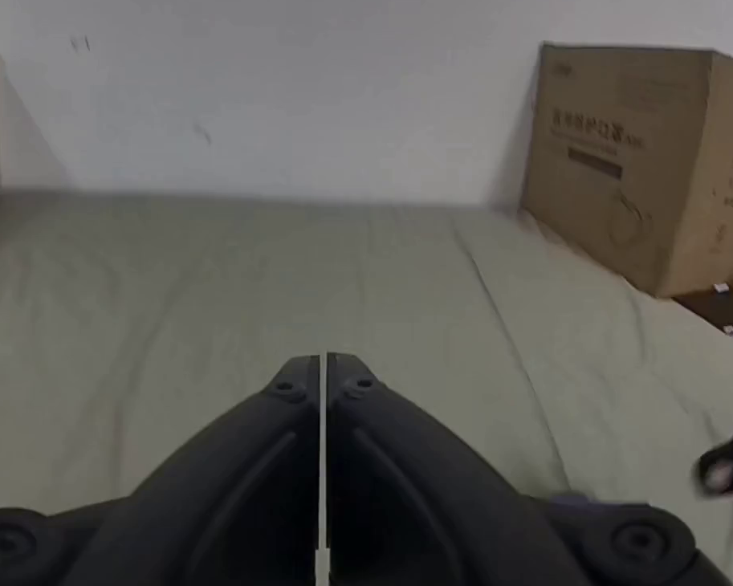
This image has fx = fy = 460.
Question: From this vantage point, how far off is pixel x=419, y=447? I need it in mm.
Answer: Close to 81 mm.

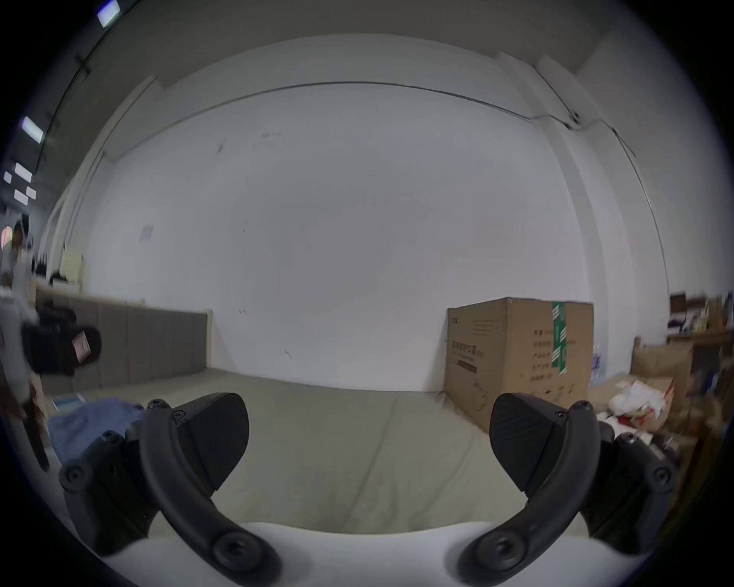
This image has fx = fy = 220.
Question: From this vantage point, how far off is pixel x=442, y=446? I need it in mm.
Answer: Close to 544 mm.

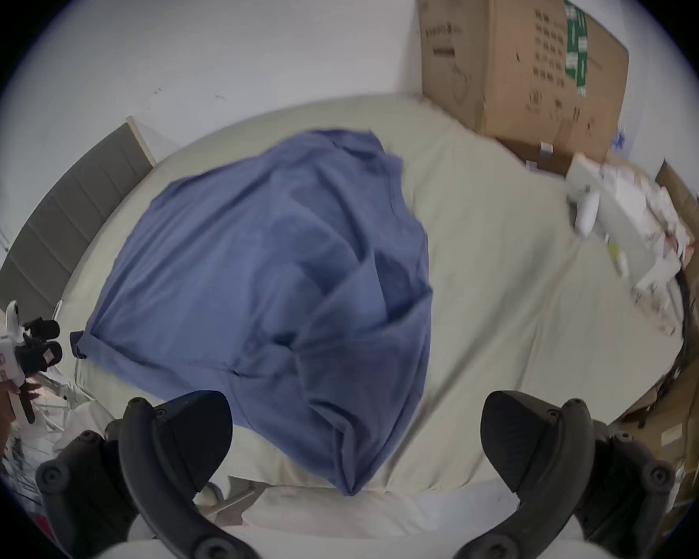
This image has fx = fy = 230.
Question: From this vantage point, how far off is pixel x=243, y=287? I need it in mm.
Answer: Close to 232 mm.

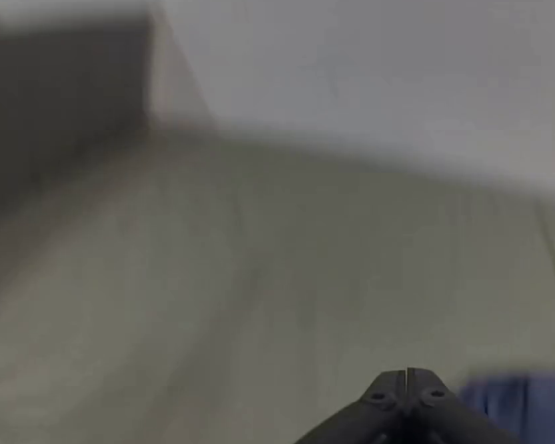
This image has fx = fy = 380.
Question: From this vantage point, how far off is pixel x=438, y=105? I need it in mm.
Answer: Close to 959 mm.

